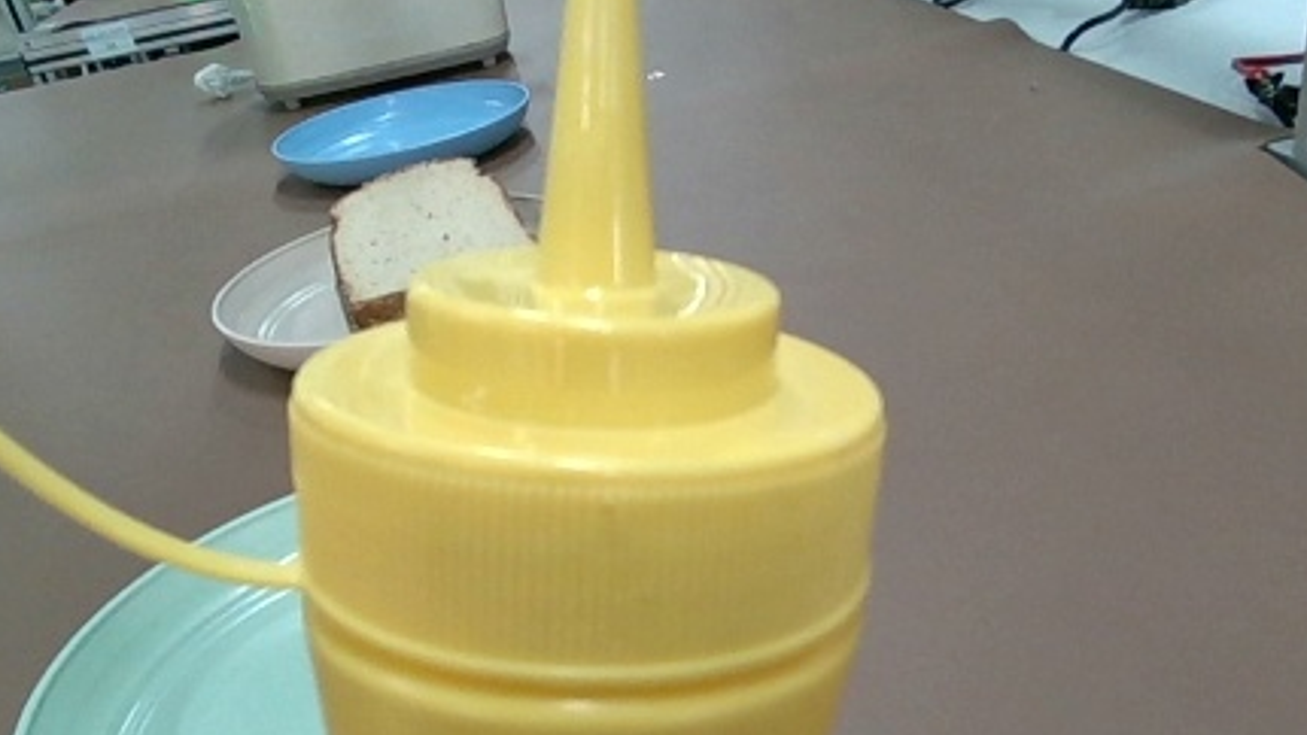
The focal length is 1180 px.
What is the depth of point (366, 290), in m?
0.60
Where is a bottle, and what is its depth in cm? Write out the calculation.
Pixel: (597, 690)
Edge pixels: (302, 596), (864, 596)
Size in pixels = 864 − 302 = 562 px
Real size ≈ 5.0 cm
Depth = focal length × real size / size in pixels = 1180 × 5.0 / 562 = 10.5 cm
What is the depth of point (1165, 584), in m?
0.34
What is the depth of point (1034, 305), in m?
0.51
